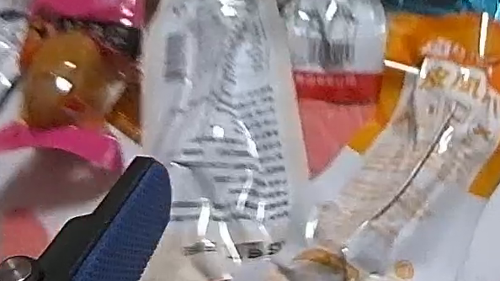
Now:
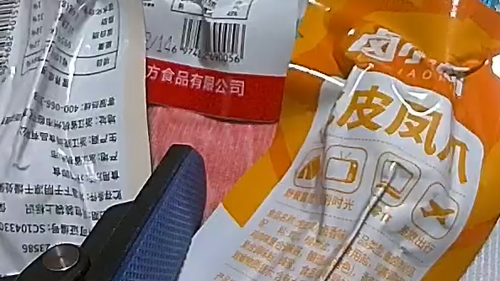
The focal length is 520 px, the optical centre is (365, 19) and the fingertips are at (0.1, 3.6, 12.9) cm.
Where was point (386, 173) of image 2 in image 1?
[451, 108]
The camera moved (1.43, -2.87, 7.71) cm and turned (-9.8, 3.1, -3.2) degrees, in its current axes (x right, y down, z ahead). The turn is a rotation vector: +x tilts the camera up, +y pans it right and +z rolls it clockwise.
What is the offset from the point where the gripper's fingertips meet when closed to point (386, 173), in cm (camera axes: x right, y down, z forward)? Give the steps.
Same point in image 1: (451, 108)
Lens distortion: small
Corrected for the turn = (451, 108) rotated by (9.8, -3.1, 3.2) degrees = (419, 22)
Shift in y = 22 - 173 = -151 px
Pixels from centre = 22 - 19 = 3 px
Depth = (focal length × move down - pixels from centre × move ahead) / shift = (520 × (-2.87) - 3 × 7.71) / (-151) = (-1492.4 - 23.13) / (-151) = -1515.53 / (-151) = 10.0 cm
Right of the camera = (x - centre x) × depth / focal length = (386 - 365) × 10.0 / 520 = 0.4 cm
Down from the camera = (y - centre y) × depth / focal length = (173 - 19) × 10.0 / 520 = 3.0 cm
From the fingertips = (right, down, depth) - fingertips = (0.4, 3.0, 10.0) - (0.1, 3.6, 12.9) = (0.3, -0.6, -2.9) cm
Between the fingers? maybe
